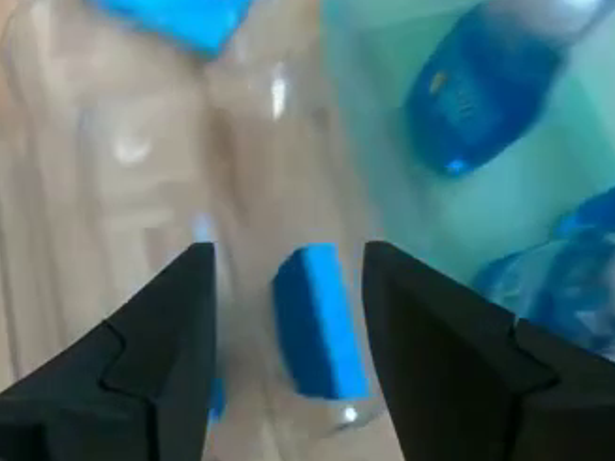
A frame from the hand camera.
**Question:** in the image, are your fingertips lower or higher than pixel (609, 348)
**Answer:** In the image, the fingertips appear higher than pixel (609, 348).

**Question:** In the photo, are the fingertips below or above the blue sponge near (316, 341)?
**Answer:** In the photo, the fingertips are above the blue sponge near (316, 341).

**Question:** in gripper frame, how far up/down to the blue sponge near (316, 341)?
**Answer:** Move the gripper 10.5 centimetres down.

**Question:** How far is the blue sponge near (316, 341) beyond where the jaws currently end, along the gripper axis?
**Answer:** That'd be 12.4 centimetres.

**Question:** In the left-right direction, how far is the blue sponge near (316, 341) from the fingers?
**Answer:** 2.0 centimetres right, more or less.

